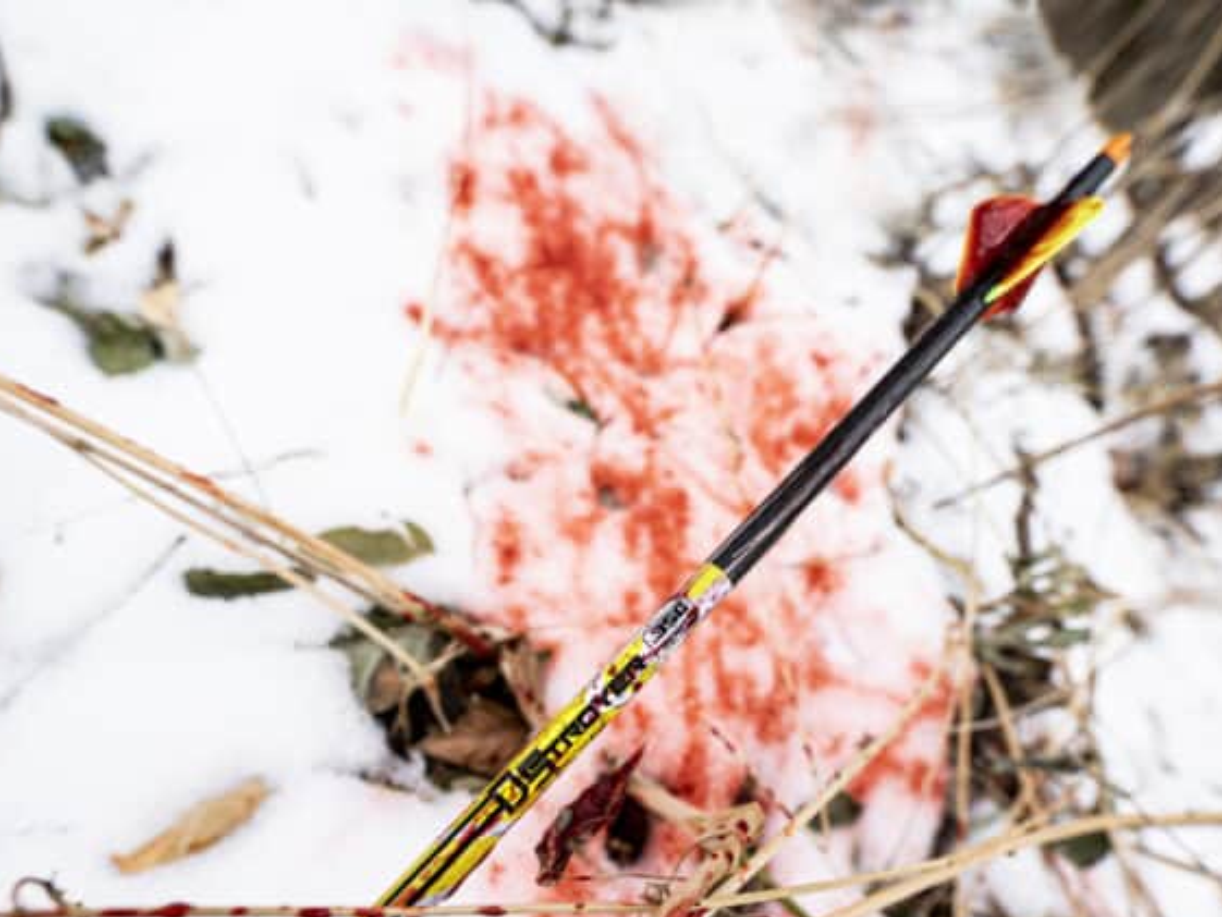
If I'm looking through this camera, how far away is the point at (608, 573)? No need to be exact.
I'd estimate 0.49 m.
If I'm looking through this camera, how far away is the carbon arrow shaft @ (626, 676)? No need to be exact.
I'd estimate 0.34 m.
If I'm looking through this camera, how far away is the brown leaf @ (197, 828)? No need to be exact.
I'd estimate 0.38 m.
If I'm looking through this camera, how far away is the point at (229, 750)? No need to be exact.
I'd estimate 0.39 m.
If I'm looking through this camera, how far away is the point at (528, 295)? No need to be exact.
I'd estimate 0.53 m.
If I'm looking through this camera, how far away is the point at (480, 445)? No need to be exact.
I'd estimate 0.49 m.
